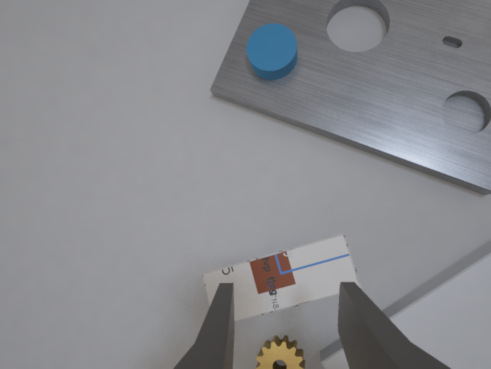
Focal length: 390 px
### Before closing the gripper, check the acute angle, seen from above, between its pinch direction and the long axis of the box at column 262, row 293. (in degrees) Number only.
15

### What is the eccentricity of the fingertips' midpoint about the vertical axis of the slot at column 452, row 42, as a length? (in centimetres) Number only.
15

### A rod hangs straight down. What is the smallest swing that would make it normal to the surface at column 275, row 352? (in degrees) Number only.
0

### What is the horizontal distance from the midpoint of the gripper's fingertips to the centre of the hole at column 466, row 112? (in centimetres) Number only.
12

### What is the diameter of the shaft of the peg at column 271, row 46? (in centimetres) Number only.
3

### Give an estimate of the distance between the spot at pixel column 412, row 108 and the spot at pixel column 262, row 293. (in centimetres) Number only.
12

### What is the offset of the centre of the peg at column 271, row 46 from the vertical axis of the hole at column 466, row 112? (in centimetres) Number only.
10

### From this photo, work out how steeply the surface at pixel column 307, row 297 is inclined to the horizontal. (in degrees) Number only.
1

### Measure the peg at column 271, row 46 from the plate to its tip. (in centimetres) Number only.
1

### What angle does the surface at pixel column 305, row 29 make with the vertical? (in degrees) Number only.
90

